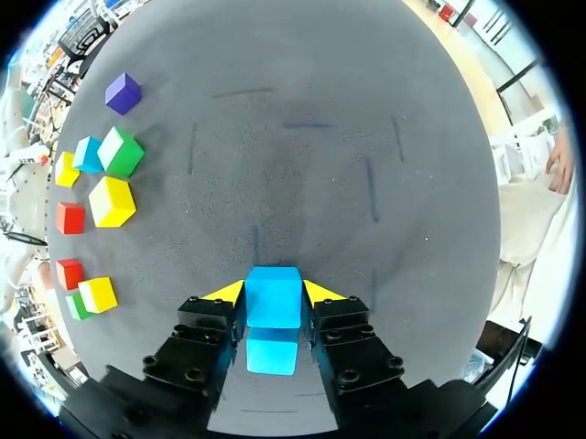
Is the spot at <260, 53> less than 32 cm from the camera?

yes

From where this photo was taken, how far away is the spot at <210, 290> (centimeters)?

12.4 cm

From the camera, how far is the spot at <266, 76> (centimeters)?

13.2 cm

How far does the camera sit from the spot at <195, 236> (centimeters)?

12.6 cm

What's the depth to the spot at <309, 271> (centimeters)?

12.2 cm

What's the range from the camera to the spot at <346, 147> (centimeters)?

12.5 cm

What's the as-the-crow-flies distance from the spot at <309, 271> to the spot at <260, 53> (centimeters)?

19.1 cm

